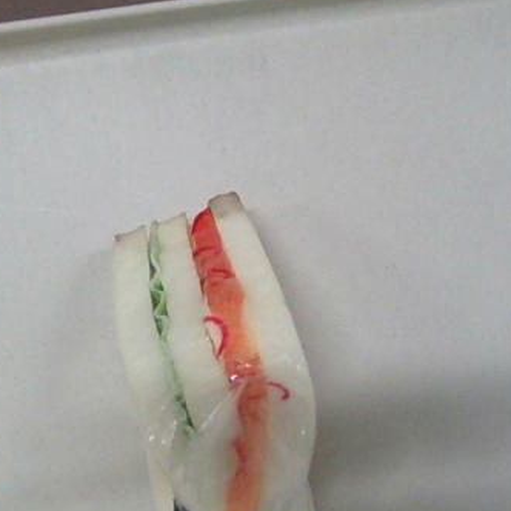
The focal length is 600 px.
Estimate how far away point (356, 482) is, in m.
0.238
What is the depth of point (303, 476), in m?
0.148
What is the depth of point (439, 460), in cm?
24.0
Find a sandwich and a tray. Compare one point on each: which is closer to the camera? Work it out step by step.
Sandwich: at (214, 376), depth ≈ 15.2 cm
Tray: at (488, 190), depth ≈ 23.6 cm
Depths: 15.2 < 23.6
Answer: sandwich
